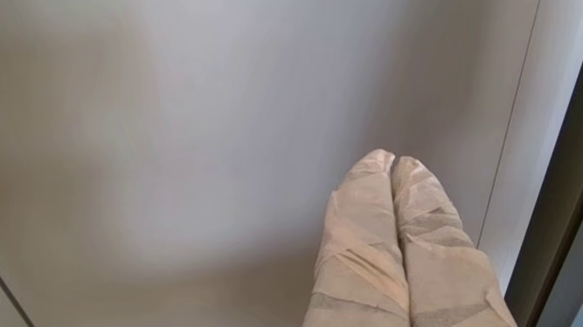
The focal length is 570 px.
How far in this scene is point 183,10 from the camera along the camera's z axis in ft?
1.22

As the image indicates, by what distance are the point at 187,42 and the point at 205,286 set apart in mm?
255

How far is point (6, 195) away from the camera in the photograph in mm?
420

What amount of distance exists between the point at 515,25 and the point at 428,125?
10.6cm

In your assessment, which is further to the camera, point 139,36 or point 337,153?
point 337,153

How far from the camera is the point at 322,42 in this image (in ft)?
1.37

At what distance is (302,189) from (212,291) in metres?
0.14

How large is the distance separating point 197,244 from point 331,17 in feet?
0.75

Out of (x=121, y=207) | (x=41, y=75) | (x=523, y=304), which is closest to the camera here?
(x=41, y=75)

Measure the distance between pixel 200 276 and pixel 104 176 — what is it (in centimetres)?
15.0

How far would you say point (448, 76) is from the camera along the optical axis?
1.540 feet

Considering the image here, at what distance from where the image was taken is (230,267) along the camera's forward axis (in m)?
0.54

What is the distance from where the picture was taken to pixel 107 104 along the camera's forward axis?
39.8 cm

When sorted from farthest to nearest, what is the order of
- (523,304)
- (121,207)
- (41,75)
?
(523,304)
(121,207)
(41,75)

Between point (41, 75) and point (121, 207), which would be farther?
point (121, 207)

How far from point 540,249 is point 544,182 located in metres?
0.09

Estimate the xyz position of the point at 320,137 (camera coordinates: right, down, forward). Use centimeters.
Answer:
(2.3, -2.1, 47.1)

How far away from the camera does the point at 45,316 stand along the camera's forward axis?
510mm

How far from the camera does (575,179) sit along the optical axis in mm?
599

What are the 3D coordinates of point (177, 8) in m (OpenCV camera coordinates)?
(-0.070, -0.096, 0.371)

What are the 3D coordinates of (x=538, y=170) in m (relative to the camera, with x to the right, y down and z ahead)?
(0.261, 0.007, 0.591)

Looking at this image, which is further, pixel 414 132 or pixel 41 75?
pixel 414 132

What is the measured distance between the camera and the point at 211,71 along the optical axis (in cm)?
40.5
